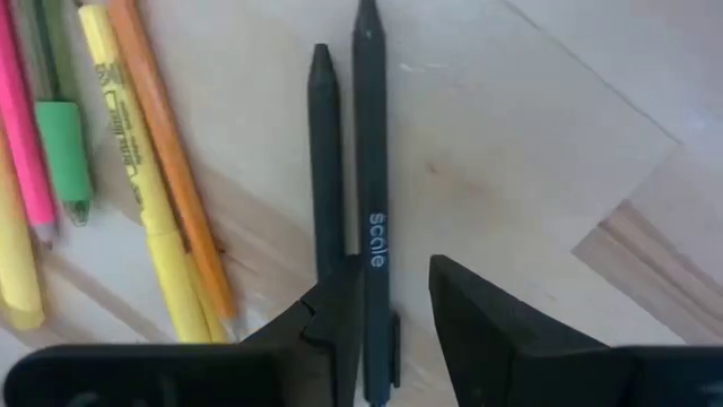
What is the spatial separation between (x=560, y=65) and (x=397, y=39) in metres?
0.048

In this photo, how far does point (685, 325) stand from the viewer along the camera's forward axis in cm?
12.0

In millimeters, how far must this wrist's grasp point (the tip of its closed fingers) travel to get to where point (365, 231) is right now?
16

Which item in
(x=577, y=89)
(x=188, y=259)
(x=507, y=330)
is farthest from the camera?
(x=188, y=259)

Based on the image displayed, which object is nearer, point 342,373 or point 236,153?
point 342,373

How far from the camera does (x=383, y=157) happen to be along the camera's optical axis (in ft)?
0.374

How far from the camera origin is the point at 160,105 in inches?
4.76

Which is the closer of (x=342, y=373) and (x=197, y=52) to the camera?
(x=342, y=373)

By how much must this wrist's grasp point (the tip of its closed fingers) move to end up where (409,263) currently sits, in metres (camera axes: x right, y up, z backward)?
(0.006, -0.002, -0.019)

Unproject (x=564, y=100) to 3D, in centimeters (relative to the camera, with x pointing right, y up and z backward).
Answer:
(6.0, 3.1, -10.8)

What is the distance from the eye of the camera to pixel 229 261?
13.8cm

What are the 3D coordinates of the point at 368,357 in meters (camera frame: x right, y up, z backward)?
(0.002, -0.053, -0.128)

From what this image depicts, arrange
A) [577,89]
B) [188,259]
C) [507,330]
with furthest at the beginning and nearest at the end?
1. [188,259]
2. [577,89]
3. [507,330]

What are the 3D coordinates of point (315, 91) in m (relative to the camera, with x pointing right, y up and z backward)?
(-0.014, 0.035, -0.112)

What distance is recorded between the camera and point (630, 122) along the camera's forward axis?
107mm

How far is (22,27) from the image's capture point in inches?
4.93

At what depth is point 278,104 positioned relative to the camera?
120 millimetres

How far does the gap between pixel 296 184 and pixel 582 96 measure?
0.304ft

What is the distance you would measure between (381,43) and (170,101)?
0.074 meters

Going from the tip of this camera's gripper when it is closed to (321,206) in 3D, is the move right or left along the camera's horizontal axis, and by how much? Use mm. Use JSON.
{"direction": "left", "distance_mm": 24}

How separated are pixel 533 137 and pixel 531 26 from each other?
0.031 meters

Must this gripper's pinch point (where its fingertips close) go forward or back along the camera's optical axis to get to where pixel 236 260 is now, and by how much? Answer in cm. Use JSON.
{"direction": "forward", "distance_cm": 2.8}

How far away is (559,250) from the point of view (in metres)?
0.120

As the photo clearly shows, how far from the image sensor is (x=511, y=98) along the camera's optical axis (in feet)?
0.360

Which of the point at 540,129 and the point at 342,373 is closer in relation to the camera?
the point at 342,373

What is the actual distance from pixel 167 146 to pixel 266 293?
0.206 feet
